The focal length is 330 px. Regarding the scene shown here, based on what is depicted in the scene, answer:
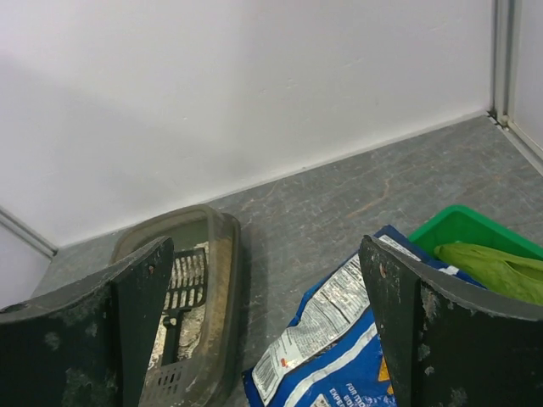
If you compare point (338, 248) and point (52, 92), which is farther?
point (52, 92)

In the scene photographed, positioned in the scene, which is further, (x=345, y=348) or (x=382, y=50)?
(x=382, y=50)

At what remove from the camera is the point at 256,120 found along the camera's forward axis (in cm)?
68.7

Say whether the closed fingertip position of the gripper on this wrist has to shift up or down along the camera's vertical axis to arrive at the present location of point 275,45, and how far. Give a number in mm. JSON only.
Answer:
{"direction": "up", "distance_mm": 301}

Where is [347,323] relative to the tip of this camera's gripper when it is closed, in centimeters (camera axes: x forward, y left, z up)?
(22.4, -8.9, -11.7)

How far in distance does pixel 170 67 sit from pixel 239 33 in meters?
0.146

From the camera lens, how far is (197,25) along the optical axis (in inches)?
22.45

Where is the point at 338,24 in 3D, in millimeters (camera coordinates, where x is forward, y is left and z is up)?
(560, -116, 306)

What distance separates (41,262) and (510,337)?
1.154 meters

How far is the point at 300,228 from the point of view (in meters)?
0.608

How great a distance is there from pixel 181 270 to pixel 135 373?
51.7 cm

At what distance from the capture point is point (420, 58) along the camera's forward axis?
592mm

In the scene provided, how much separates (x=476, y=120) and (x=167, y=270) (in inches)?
26.21

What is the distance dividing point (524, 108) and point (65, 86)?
848mm

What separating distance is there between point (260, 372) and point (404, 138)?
512 mm

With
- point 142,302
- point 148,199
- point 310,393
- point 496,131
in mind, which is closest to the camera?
point 142,302

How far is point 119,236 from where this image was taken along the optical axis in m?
0.852

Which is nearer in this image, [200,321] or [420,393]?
[420,393]

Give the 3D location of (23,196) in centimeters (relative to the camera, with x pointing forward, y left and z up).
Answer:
(85.7, 64.4, 2.0)

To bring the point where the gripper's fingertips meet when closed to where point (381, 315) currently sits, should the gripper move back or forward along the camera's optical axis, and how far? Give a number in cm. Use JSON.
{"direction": "back", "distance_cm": 2.5}

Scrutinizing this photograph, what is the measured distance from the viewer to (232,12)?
555 mm

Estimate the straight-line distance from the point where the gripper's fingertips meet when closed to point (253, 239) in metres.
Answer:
0.494

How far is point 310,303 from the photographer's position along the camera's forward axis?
0.405m

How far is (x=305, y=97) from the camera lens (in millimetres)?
649

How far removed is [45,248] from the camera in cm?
96.3

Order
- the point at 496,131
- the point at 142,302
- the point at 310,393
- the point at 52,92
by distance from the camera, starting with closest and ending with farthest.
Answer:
the point at 142,302
the point at 310,393
the point at 496,131
the point at 52,92

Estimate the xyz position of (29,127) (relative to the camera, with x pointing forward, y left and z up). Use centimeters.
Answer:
(71.8, 52.7, 16.7)
